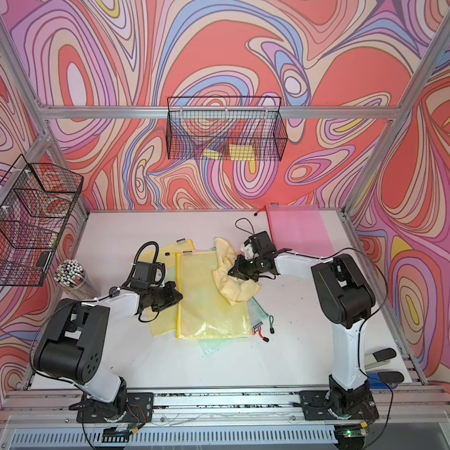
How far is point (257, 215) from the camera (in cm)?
121.4
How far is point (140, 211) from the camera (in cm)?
126.7
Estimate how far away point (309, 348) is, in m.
0.850
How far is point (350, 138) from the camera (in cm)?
101.6
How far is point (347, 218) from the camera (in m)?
1.268
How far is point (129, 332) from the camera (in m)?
0.887
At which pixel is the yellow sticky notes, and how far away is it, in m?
(238, 153), 0.845 m
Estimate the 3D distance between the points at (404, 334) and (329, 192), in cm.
60.9
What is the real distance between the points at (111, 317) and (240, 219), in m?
0.509
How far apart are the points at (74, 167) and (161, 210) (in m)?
0.395
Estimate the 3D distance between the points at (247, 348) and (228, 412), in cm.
18.2
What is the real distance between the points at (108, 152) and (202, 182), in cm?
38.8
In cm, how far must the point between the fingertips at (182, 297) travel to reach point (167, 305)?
10.0
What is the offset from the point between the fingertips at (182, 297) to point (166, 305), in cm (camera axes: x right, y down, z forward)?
-4.1, 0.1, -9.4
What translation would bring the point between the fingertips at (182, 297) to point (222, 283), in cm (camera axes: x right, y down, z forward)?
14.0, -4.2, 3.7
